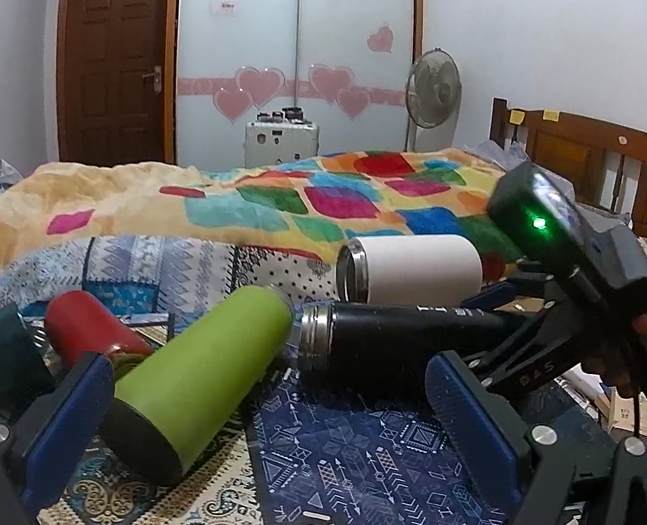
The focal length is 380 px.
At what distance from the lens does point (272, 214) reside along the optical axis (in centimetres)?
68.6

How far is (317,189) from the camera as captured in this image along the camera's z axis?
881 millimetres

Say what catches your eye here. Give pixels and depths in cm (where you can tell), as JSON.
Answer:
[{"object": "red cup", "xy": [93, 330], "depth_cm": 22.5}, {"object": "patterned cloth", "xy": [362, 464], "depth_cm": 21.2}, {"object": "colourful quilt", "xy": [270, 201]}, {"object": "white cup", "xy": [411, 266], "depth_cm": 34.0}]

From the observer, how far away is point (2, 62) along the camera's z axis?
1299 mm

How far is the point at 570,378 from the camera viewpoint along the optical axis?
0.958 feet

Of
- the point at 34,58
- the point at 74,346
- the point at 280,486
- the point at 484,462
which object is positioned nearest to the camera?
the point at 484,462

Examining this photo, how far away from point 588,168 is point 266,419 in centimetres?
147.2

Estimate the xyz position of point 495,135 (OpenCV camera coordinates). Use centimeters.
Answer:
(86.1, -60.4, 163.7)

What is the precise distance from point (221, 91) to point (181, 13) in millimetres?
537

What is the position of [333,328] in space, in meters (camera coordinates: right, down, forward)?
(0.007, 0.046, 0.259)

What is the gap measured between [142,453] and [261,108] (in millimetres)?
2127

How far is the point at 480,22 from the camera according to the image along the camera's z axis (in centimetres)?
156.5

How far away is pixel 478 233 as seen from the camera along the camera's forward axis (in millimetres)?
837

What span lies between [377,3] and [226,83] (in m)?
1.092

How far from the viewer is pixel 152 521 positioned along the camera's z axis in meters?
0.154

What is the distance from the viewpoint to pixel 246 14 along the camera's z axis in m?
1.773

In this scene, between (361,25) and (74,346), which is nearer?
(74,346)

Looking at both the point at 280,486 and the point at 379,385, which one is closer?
the point at 280,486
